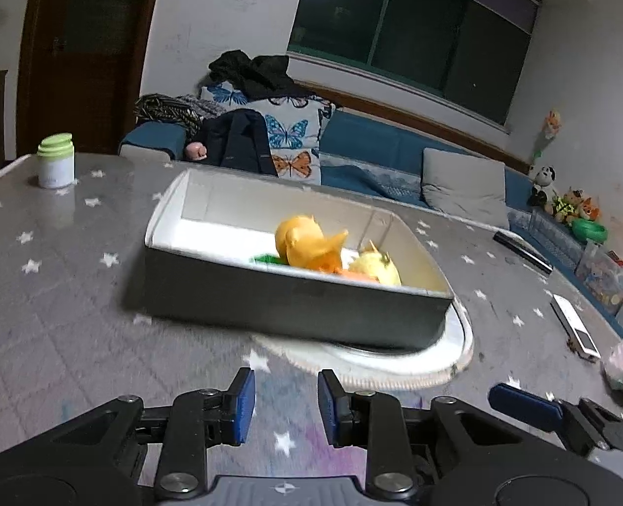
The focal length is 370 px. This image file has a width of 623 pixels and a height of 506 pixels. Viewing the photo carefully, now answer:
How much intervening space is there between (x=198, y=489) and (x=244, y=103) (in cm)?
179.6

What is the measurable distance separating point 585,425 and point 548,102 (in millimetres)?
3186

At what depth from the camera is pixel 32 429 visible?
170mm

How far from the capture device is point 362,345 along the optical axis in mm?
351

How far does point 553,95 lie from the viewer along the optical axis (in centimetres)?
231.9

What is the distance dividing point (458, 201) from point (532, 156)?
1178 millimetres

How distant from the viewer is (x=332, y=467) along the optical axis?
221mm

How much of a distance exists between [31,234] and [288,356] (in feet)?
1.132

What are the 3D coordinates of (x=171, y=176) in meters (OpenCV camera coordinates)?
(-0.242, -0.137, 0.599)

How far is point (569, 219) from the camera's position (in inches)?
82.15

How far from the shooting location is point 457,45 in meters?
2.581

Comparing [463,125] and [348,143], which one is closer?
[348,143]

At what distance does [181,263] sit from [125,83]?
225.2cm

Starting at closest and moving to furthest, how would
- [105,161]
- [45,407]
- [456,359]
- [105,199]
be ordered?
[45,407] < [456,359] < [105,199] < [105,161]

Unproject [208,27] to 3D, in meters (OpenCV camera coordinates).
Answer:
(-0.546, -1.289, 1.728)

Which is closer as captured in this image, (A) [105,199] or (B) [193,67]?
(A) [105,199]

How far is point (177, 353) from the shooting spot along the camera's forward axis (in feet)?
0.899

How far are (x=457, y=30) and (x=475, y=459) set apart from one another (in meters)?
3.359

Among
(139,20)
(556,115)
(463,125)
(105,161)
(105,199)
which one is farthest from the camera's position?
(463,125)

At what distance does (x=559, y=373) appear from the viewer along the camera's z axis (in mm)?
388

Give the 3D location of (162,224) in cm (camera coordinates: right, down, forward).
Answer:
(-13.8, -2.8, 32.4)

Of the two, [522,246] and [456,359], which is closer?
[456,359]

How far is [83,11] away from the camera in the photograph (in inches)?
64.51
